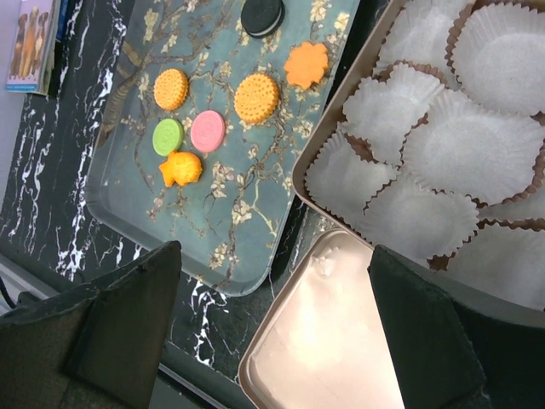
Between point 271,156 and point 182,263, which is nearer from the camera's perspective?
point 271,156

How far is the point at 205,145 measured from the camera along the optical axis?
1.172ft

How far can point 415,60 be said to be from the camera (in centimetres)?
24.9

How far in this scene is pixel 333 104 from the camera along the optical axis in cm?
25.3

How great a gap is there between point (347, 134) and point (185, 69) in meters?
0.23

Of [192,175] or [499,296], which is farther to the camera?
[192,175]

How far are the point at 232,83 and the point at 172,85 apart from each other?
0.254ft

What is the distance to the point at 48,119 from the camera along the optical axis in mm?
545

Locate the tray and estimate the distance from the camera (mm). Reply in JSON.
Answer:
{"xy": [256, 231], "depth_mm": 329}

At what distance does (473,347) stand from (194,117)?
359 millimetres

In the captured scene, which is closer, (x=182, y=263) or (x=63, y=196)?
(x=182, y=263)

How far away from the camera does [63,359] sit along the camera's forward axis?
0.07 meters

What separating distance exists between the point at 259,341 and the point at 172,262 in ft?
0.70

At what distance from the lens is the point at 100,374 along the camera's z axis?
3.26 inches

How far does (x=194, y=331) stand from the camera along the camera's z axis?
36.3 centimetres

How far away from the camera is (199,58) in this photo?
0.38m

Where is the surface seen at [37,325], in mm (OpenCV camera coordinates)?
(-45, 22, 62)

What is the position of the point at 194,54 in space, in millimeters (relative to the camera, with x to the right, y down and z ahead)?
(-94, -178, 384)
